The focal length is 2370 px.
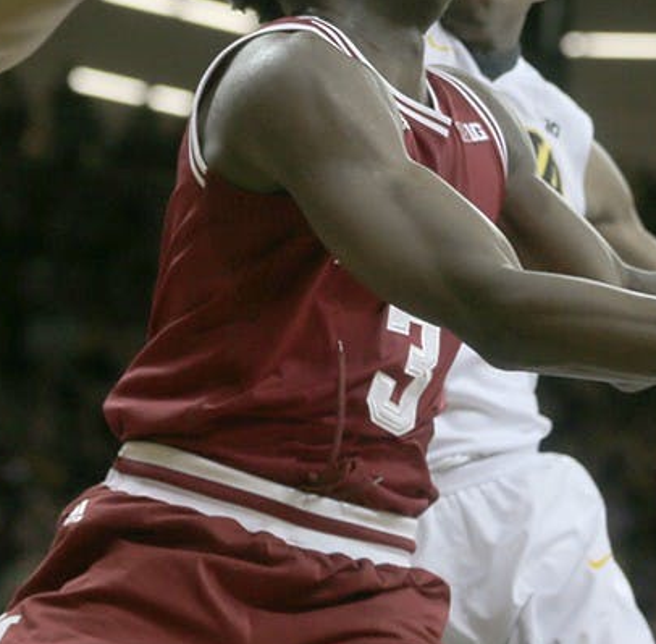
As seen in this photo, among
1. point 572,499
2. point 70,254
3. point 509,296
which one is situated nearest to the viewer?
point 509,296

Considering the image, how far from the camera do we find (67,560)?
3.25 metres

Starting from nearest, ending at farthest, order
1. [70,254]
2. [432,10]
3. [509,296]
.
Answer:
[509,296]
[432,10]
[70,254]

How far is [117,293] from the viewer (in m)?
15.9

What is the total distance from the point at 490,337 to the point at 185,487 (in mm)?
563

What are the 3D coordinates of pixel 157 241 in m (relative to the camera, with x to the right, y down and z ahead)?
(-1.18, -0.55, 16.37)

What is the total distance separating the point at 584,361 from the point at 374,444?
1.76 ft

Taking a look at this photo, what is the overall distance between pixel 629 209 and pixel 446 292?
2.10 metres

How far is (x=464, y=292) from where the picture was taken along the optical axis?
9.42 ft

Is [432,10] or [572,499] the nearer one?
[432,10]

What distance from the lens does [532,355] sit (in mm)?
2836

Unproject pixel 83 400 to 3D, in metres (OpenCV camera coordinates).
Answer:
(-1.53, 0.49, 14.89)

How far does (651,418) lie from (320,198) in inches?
560

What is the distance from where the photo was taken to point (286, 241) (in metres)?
3.22

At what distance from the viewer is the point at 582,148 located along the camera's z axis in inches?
189

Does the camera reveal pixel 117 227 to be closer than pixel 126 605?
No

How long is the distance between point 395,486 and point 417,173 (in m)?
0.52

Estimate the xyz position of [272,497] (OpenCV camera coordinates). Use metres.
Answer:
(-0.07, 0.23, 3.20)

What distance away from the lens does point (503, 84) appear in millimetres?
4745

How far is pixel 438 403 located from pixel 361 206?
555 millimetres

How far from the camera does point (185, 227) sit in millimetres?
3295

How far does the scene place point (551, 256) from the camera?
3.60 m

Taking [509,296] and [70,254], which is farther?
[70,254]
